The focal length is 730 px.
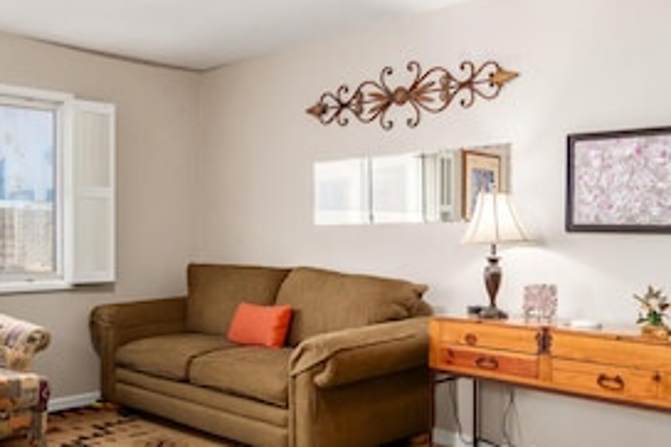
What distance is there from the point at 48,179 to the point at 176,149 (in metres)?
1.05

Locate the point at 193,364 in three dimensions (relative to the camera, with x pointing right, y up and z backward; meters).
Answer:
(-0.83, -0.82, -4.29)

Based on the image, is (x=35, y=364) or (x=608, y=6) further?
(x=35, y=364)

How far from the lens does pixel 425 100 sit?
14.2 ft

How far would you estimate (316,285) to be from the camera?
4650 mm

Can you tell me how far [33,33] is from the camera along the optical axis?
15.9 feet

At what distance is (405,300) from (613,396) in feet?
4.73

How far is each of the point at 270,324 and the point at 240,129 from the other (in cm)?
172

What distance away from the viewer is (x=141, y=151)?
219 inches

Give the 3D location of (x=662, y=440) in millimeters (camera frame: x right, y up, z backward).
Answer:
(1510, -1003, -3358)

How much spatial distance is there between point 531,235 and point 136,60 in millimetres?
3308

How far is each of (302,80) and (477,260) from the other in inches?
74.1

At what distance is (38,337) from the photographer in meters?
4.08

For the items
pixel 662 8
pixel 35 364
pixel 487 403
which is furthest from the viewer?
pixel 35 364

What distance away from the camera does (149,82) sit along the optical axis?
18.5 ft

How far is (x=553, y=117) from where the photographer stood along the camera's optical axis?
12.4 ft

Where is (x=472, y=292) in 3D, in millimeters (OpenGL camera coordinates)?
(773, -390, -4120)

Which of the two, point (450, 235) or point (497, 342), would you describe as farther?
point (450, 235)

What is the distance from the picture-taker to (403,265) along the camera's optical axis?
4465mm

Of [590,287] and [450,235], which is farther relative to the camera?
[450,235]

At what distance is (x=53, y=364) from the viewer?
4.96m

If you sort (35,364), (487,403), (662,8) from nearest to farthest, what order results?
(662,8)
(487,403)
(35,364)

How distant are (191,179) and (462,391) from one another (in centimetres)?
288
